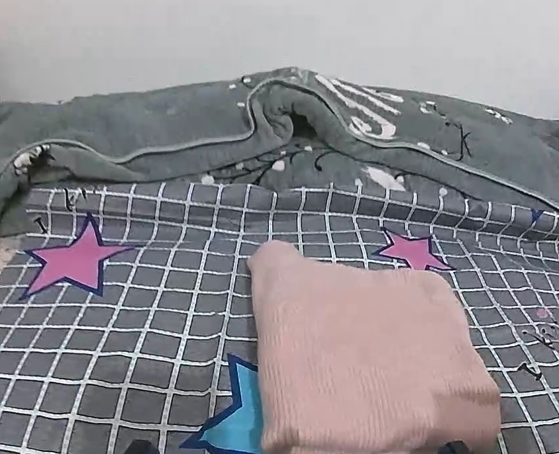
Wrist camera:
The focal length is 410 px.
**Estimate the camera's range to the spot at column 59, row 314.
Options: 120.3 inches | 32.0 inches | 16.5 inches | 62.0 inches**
16.5 inches

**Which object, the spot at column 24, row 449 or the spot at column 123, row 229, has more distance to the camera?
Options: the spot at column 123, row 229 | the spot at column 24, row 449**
the spot at column 123, row 229

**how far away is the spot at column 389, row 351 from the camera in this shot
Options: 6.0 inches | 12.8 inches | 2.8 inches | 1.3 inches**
12.8 inches

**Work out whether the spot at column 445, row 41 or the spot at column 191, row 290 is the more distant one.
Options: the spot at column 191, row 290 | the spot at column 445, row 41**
the spot at column 445, row 41

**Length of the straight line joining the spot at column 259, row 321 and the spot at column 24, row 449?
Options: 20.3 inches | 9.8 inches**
9.8 inches

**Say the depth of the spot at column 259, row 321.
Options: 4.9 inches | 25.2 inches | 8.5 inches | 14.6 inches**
14.6 inches

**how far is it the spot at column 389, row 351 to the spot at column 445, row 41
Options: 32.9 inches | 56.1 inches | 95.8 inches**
32.9 inches

